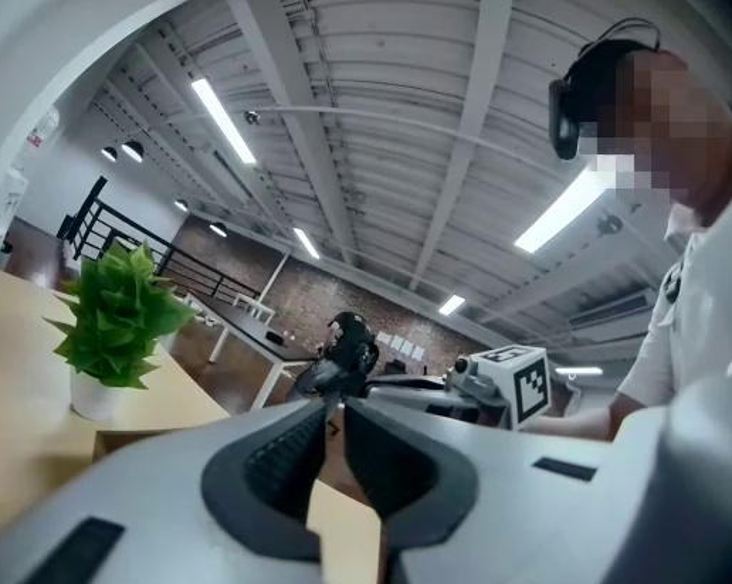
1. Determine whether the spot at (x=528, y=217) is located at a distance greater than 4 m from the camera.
no
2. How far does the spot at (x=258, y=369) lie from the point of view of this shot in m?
It's 2.74 m away.
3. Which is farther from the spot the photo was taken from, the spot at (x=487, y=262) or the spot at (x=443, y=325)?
The spot at (x=443, y=325), it's more distant.
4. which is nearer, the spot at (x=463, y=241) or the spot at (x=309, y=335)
The spot at (x=463, y=241) is in front.
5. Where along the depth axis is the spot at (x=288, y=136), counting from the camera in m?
Depth: 2.32 m.
